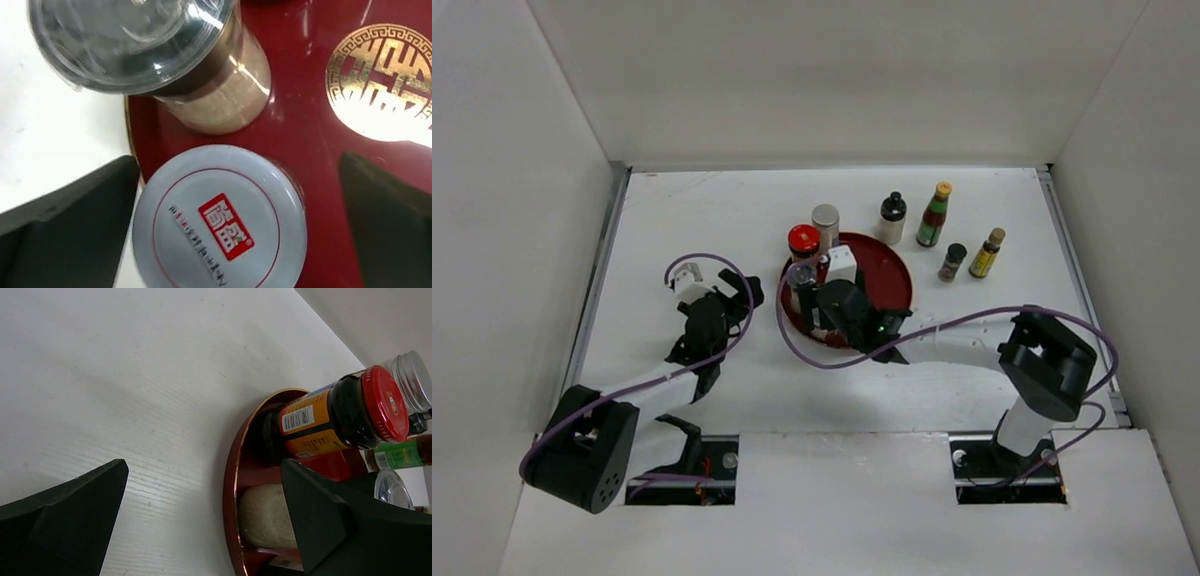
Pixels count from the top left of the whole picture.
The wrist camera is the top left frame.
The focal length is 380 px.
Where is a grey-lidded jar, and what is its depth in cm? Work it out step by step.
Location: (218, 235)
Endpoints: (132, 236), (306, 236)
Apparent size = 306 − 132 = 174 px
Actual size ≈ 5.5 cm
Depth = focal length × actual size / apparent size = 380 × 5.5 / 174 = 12.0 cm
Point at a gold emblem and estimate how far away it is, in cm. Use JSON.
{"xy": [386, 81], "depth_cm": 22.2}
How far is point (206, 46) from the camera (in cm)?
10.4
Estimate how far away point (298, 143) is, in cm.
22.2
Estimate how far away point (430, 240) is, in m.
0.074
